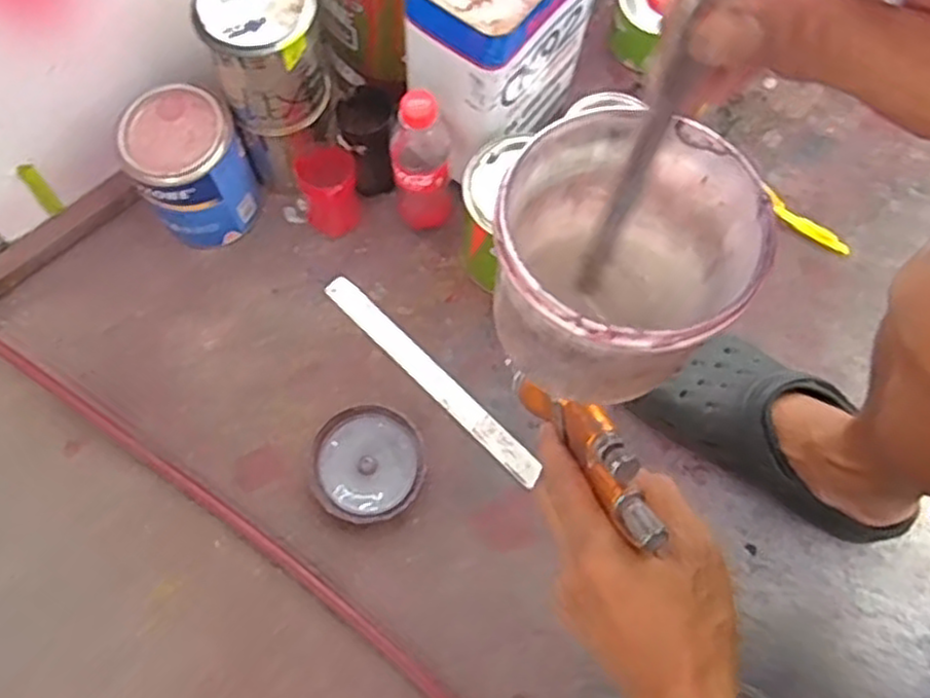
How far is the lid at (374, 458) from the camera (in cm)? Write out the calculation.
Edge pixels: (368, 405), (368, 524)
Physical size ≈ 11.1 cm
Apparent size = 524 - 405 = 119 px
Focal length ≈ 740 px
Depth = focal length * physical size / apparent size = 740 * 11.1 / 119 = 69.0 cm
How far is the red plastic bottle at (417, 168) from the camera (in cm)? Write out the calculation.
Edge pixels: (419, 89), (422, 230)
Physical size ≈ 13.2 cm
Apparent size = sqrt((422 - 419)^2 + (230 - 89)^2) = 141 px
Depth = focal length * physical size / apparent size = 740 * 13.2 / 141 = 69.3 cm
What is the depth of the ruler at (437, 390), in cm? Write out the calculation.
Edge pixels: (332, 281), (537, 479)
Physical size ≈ 28.1 cm
Apparent size = sqrt((537 - 332)^2 + (479 - 281)^2) = 285 px
Depth = focal length * physical size / apparent size = 740 * 28.1 / 285 = 73.0 cm
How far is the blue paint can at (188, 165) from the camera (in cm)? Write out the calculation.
Edge pixels: (155, 88), (220, 246)
Physical size ≈ 16.7 cm
Apparent size = sqrt((220 - 155)^2 + (246 - 88)^2) = 171 px
Depth = focal length * physical size / apparent size = 740 * 16.7 / 171 = 72.3 cm
